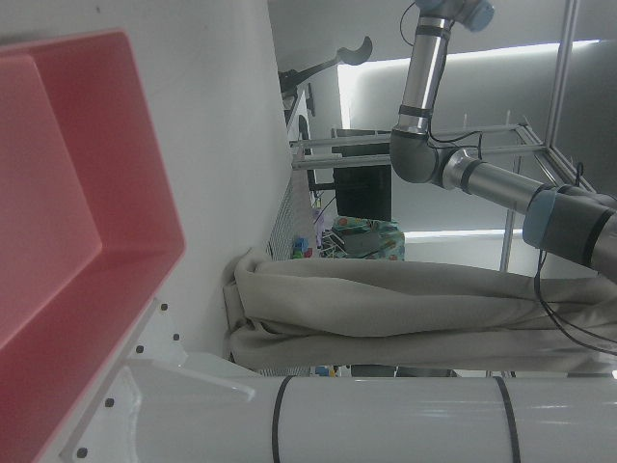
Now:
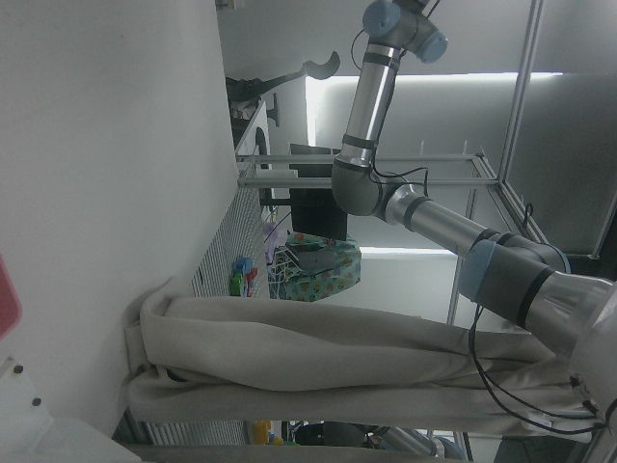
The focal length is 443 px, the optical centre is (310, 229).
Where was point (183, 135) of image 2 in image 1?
[251, 119]
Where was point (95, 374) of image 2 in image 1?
[208, 324]
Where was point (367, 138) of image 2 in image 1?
[423, 107]
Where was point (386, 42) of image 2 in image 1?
[437, 14]
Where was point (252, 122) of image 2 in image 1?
[295, 110]
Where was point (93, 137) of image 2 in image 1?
[194, 118]
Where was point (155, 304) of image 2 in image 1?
[246, 266]
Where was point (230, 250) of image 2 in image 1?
[289, 230]
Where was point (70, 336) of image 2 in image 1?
[190, 288]
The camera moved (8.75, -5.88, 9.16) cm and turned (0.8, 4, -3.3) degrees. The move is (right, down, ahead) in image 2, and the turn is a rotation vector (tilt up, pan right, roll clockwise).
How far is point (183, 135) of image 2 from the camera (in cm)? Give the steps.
Same point in image 1: (251, 119)
Lens distortion: small
Without the rotation = (251, 119) rotated by (-0.8, -4, 3.3) degrees = (226, 120)
Disparity in x = 226 - 183 = 43 px
Pixels from centre = 226 - 310 = -84 px
Depth = (focal length × move right - pixels from centre × move ahead) / disparity = (443 × 8.75 - (-84) × 9.16) / 43 = (3876.25 - (-769.44)) / 43 = 4645.69 / 43 = 108.0 cm
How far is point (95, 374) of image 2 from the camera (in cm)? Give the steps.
Same point in image 1: (208, 324)
Lens distortion: small
Without the rotation = (208, 324) rotated by (-0.8, -4, 3.3) degrees = (169, 325)
Disparity in x = 169 - 95 = 74 px
Pixels from centre = 169 - 310 = -141 px
Depth = (focal length × move right - pixels from centre × move ahead) / disparity = (443 × 8.75 - (-141) × 9.16) / 74 = (3876.25 - (-1291.56)) / 74 = 5167.81 / 74 = 69.8 cm
